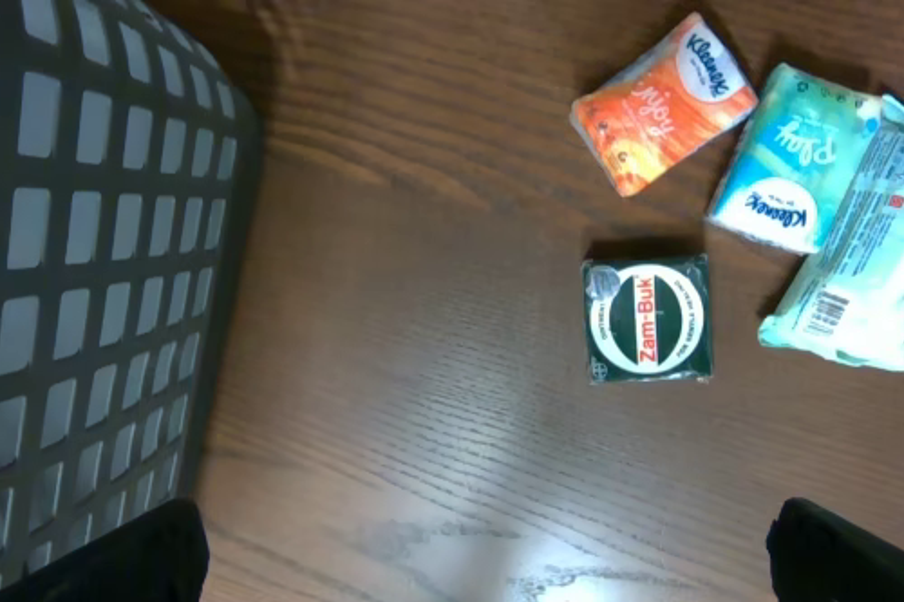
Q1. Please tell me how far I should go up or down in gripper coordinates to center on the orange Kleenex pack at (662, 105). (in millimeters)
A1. Up by 45 millimeters.

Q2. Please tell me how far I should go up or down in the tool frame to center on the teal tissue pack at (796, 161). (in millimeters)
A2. Up by 22 millimeters.

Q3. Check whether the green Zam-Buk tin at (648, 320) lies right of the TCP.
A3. Yes.

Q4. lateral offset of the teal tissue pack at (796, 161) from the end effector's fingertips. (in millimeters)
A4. Right by 144 millimeters.

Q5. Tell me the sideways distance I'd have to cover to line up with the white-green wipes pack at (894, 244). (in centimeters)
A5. Right by 18.3 centimeters.

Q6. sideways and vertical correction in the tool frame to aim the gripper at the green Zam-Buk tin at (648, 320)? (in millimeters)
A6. Right by 83 millimeters, down by 55 millimeters.

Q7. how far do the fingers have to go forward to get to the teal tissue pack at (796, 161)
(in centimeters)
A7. ~20.3 centimeters.

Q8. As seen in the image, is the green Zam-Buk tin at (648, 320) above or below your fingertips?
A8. Above.

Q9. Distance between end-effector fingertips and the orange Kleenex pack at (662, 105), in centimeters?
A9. ~23.6 centimeters.

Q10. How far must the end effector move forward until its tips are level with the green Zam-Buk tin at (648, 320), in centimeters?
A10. ~19.5 centimeters.

